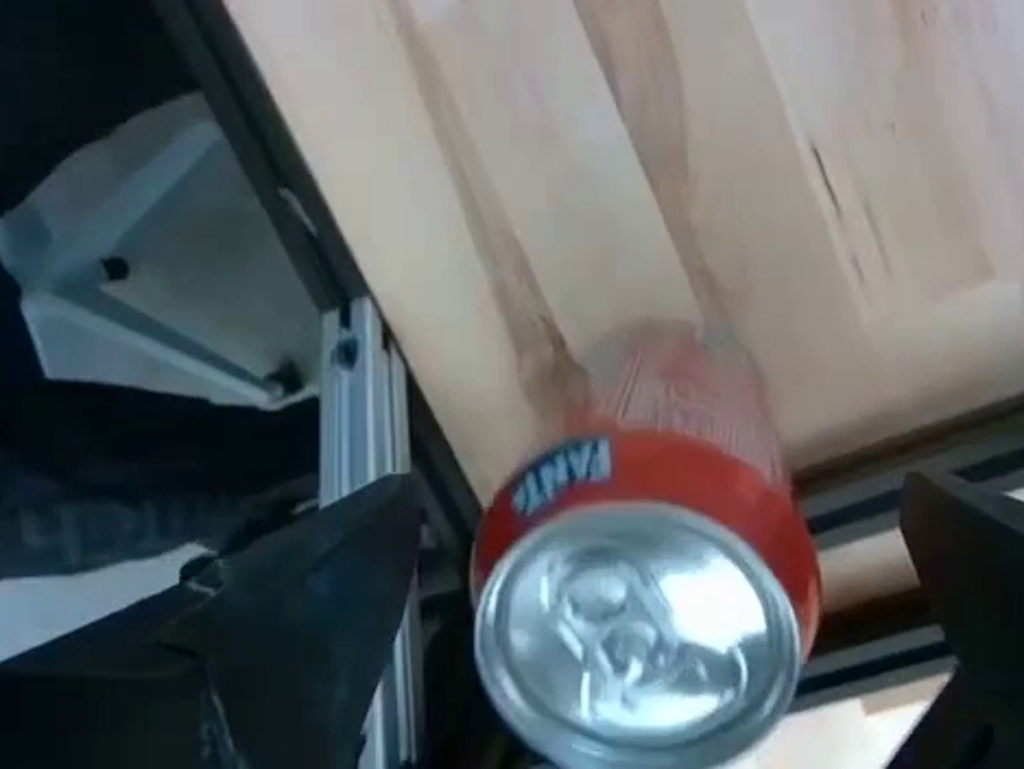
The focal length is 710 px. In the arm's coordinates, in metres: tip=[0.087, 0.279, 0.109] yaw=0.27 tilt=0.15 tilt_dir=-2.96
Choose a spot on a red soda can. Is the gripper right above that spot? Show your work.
Red soda can: pixel (647, 569)
Spot straight below the gripper: (687, 484)
Offset right in the image ~ -0.006 m
Offset up in the image ~ -0.013 m
Image right, in the arm's axes = (cos(yaw), sin(yaw)) = (cos(0.27), sin(0.27)) = (0.964, 0.267)
Image up, in the arm's axes = (-sin(yaw), cos(yaw)) = (-0.267, 0.964)
Move = offset right * image right + offset up * image up = -0.006 * (0.964, 0.267) + (-0.013) * (-0.267, 0.964) = (-0.002, -0.014) m
Target = tip + move = (0.087, 0.279) + (-0.002, -0.014) = (0.085, 0.265) m
Distance to move = sqrt((-0.002)**2 + (-0.014)**2) = 0.014 m
Lined up (within 0.02 m)? 0.014 < 0.02, so yes
